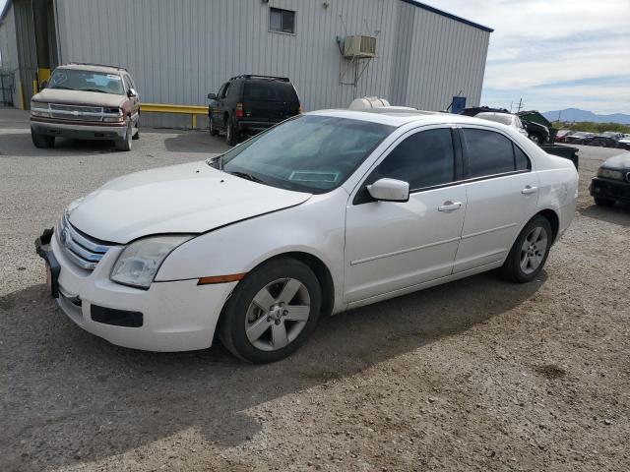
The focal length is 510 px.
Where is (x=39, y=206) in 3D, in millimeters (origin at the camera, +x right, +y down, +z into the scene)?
(-3477, -379, 6449)

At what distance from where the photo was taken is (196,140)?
50.8 feet

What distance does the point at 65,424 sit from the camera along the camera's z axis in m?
2.56

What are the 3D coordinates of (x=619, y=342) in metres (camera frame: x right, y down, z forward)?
(2.38, 0.83, 3.98)

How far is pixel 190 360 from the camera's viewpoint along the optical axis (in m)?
3.22

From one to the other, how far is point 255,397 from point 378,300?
4.15 feet

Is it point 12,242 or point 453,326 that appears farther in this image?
point 12,242

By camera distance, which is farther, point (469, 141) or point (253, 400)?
point (469, 141)

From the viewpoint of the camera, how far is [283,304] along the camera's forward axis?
3.19m

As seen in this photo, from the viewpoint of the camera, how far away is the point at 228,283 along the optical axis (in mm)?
2869

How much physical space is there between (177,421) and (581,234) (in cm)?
662

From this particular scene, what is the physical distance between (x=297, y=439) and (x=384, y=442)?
447 millimetres

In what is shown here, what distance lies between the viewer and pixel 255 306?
3.08m

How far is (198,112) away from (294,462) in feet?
56.5

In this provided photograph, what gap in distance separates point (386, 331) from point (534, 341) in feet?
3.71

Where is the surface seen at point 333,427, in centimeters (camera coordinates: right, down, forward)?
(10, 102, 272)

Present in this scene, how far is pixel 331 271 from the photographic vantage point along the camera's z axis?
333 cm

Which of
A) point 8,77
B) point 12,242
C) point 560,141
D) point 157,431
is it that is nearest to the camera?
point 157,431

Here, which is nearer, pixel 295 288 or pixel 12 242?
pixel 295 288

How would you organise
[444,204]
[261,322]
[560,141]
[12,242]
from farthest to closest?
1. [560,141]
2. [12,242]
3. [444,204]
4. [261,322]

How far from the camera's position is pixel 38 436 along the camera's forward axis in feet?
8.07

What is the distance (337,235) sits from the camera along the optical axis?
329 cm

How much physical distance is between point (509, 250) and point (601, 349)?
3.86 feet
